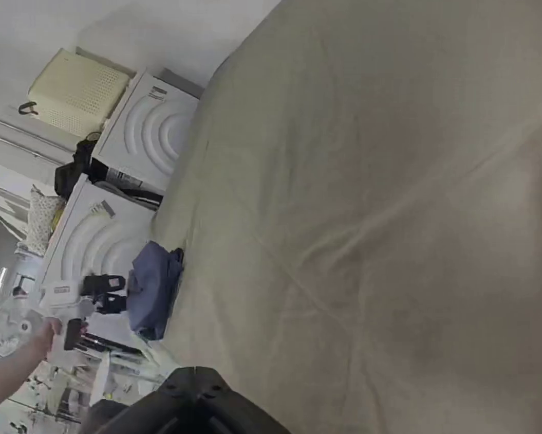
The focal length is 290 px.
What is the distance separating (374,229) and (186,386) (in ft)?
0.563

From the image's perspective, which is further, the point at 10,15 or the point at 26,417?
the point at 26,417

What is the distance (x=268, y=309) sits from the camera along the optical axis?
0.270 meters

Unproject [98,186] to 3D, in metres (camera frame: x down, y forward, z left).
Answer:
(-0.138, 1.039, 0.691)

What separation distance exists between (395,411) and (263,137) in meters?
0.399

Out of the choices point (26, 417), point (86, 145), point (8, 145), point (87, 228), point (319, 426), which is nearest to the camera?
point (319, 426)

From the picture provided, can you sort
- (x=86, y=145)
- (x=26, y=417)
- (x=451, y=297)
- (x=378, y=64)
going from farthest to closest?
(x=26, y=417)
(x=86, y=145)
(x=378, y=64)
(x=451, y=297)

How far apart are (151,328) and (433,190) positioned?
1.661ft

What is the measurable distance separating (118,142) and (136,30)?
23.92 inches

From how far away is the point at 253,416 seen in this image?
0.069 metres

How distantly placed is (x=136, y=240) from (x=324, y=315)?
102.2 cm

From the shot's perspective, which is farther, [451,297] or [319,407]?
[319,407]

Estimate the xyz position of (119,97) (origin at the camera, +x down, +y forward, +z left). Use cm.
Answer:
(-64.4, 129.8, 74.4)

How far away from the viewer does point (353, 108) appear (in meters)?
0.287

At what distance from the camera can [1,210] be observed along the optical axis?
2719 millimetres

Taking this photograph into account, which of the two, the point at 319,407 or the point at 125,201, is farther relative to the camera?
the point at 125,201

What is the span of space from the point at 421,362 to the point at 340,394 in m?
0.060

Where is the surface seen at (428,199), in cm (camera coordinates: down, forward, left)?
(-1.3, 18.1, -10.5)

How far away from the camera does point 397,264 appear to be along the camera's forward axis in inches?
7.20

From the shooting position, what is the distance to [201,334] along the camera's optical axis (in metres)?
0.353

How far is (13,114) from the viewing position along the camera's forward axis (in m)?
1.472

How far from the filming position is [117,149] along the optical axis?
3.582 feet

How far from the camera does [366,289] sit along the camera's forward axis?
7.69 inches
